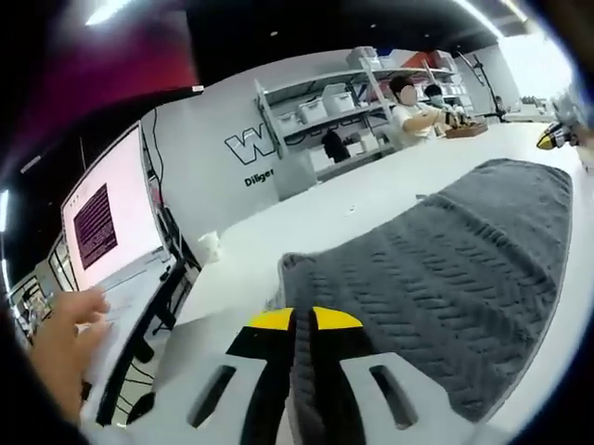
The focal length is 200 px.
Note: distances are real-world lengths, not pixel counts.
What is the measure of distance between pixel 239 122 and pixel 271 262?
258.7cm

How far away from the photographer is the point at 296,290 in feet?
0.899

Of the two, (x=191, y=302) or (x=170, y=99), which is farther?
(x=191, y=302)

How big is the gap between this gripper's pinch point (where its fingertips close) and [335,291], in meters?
0.133

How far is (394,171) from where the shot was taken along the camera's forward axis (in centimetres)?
69.6

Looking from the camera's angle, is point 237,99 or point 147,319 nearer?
point 147,319

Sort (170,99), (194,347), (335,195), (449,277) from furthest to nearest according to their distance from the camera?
(335,195) → (170,99) → (194,347) → (449,277)

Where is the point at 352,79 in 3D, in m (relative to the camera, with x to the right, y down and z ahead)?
(0.746, -2.071, 2.225)

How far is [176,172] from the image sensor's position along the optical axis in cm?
223.1

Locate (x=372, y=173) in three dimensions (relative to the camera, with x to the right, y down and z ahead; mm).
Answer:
(316, -214, 807)

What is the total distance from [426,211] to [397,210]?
0.071 metres

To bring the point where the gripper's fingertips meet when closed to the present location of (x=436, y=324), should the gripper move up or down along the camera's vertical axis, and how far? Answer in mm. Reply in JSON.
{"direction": "down", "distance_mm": 42}

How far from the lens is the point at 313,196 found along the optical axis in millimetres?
855

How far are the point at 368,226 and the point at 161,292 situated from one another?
1.191 ft

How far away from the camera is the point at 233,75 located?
218.3 cm

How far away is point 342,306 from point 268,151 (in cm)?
264.5

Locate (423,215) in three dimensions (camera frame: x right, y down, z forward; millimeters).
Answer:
(224, -13, 309)

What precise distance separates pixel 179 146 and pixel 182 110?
1.761 feet

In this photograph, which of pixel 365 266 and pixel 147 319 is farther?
pixel 365 266

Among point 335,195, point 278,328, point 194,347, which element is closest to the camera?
point 278,328

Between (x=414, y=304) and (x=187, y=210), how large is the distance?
2.757 meters

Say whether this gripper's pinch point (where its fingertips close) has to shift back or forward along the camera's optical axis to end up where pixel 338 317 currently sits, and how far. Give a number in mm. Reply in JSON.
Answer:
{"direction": "back", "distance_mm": 35}

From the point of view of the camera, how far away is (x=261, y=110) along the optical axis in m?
2.391

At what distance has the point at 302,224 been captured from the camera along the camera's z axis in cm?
55.9

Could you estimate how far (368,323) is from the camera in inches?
6.81

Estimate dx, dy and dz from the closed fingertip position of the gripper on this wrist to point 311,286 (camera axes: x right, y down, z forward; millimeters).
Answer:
(18, 40, 147)

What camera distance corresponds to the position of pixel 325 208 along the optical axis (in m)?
0.617
